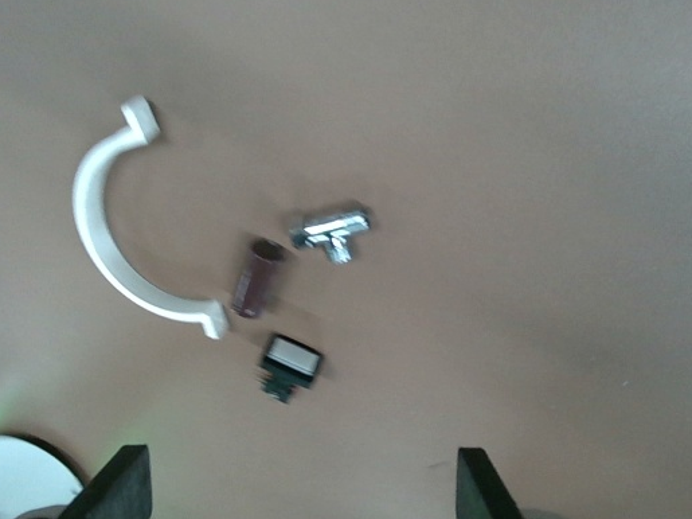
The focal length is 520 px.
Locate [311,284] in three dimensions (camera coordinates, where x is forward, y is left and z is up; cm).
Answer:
(43.3, 2.9, -2.1)

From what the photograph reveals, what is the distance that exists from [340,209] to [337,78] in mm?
94

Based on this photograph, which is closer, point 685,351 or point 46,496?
point 685,351

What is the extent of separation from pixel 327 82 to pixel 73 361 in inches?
15.13

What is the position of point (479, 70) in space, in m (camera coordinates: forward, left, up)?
(0.341, -0.086, 0.122)

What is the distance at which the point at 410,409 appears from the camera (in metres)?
0.472

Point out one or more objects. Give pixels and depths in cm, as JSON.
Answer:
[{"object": "black switch", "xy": [289, 365], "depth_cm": 43.9}, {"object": "white curved clip", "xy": [100, 235], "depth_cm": 43.7}, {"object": "brown cylinder", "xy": [257, 277], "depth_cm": 40.8}]

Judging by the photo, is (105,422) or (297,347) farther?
(105,422)

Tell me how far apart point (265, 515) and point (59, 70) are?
1.596 feet

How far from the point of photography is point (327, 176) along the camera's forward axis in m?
0.390

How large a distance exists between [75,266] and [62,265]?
0.014 m

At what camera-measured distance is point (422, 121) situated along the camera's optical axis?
361mm

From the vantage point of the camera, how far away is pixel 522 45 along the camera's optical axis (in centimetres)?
33.0

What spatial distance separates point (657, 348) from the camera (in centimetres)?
40.3

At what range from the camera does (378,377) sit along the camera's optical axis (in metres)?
0.462

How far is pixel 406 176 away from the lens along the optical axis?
14.93 inches

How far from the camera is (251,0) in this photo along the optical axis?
0.346m

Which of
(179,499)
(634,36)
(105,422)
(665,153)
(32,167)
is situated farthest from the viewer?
(179,499)
